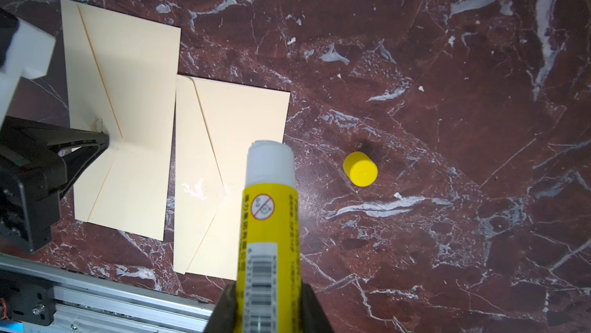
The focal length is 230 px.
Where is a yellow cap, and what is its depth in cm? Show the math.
Position in the image: (359, 167)
Opposite edges: (349, 176), (372, 161)
Apparent size = sqrt((372 - 349)^2 + (176 - 161)^2) = 27 px
Physical size ≈ 2.4 cm
Distance from the camera = focal length * physical size / apparent size = 230 * 2.4 / 27 = 20.4 cm
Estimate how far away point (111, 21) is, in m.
0.212
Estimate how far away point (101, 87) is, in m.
0.231
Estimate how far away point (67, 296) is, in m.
0.321
